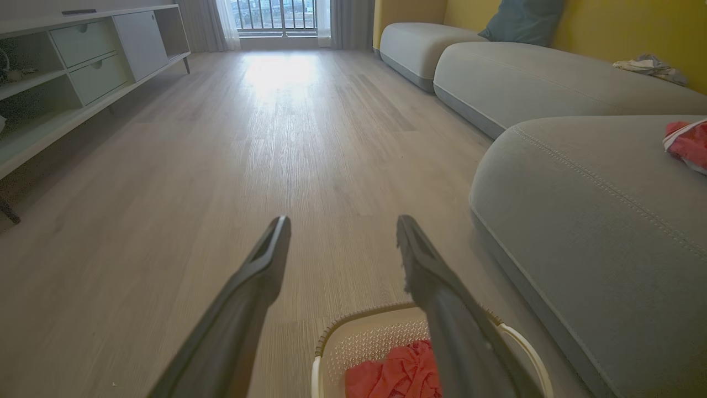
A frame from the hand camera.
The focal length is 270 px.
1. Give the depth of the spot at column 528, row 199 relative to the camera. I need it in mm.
around 516 millimetres
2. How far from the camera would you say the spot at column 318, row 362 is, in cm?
around 35.9 centimetres
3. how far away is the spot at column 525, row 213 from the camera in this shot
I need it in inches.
around 20.6 inches
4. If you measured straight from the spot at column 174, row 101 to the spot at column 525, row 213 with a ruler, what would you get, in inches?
around 75.5 inches
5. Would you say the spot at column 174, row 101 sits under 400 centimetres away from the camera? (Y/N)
Y
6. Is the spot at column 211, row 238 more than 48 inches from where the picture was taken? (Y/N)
N
